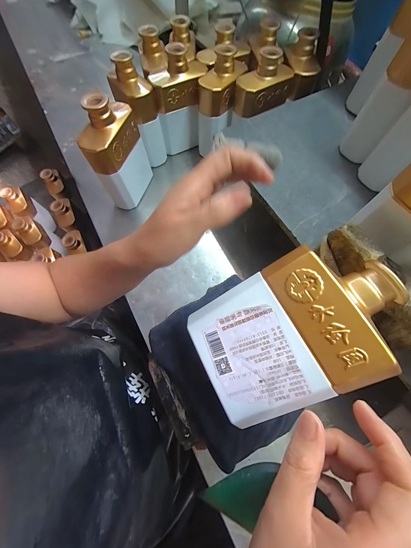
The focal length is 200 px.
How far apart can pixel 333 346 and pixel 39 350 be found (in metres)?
0.228

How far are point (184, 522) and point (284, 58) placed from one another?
2.822 feet

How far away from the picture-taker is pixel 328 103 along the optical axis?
360 millimetres

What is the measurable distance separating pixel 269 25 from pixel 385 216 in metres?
0.449

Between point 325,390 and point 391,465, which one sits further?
point 325,390

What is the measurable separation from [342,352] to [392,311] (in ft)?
0.214

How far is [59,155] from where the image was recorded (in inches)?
45.06

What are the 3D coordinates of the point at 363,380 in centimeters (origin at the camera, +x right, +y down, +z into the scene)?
(11.2, 7.5, 14.4)

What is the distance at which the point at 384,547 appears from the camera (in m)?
0.091

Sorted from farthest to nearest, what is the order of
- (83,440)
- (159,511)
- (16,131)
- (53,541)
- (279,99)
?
(16,131)
(279,99)
(159,511)
(83,440)
(53,541)

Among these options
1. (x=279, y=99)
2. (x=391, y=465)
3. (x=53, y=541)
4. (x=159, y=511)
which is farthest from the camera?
(x=279, y=99)

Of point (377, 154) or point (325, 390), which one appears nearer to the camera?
point (325, 390)

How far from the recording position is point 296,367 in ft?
0.520

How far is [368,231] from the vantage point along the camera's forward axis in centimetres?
20.2

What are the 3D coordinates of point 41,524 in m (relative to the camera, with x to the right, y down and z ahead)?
(-0.107, 0.164, 0.133)

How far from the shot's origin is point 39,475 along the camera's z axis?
5.63 inches

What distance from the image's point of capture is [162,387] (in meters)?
0.236

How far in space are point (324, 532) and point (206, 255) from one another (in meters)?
0.344

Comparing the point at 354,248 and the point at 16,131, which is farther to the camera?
the point at 16,131

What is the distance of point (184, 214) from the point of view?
0.537 feet

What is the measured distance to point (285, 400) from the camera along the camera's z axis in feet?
0.527

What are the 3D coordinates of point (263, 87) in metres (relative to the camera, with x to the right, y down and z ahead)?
(0.104, -0.337, 0.367)

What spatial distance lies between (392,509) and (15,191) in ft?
3.217
